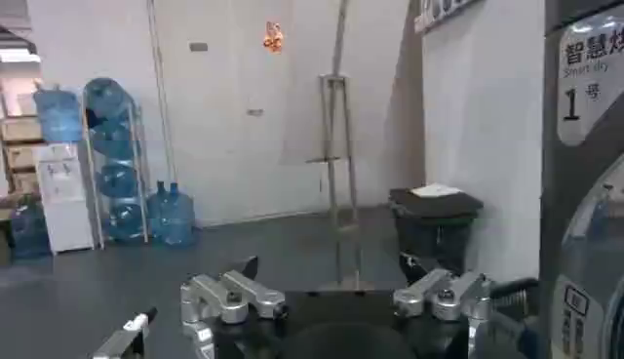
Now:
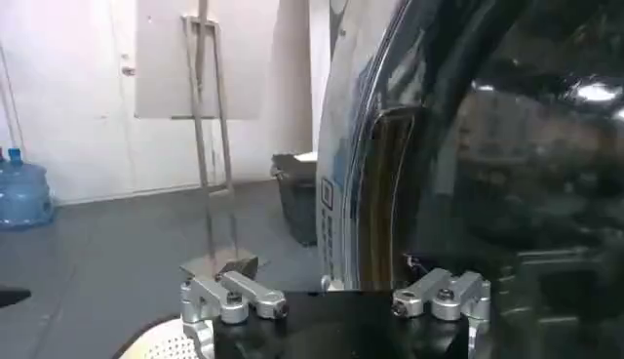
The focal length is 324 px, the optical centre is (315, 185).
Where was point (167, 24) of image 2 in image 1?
[307, 84]
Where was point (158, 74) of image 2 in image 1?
[299, 126]
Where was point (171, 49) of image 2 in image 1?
[309, 104]
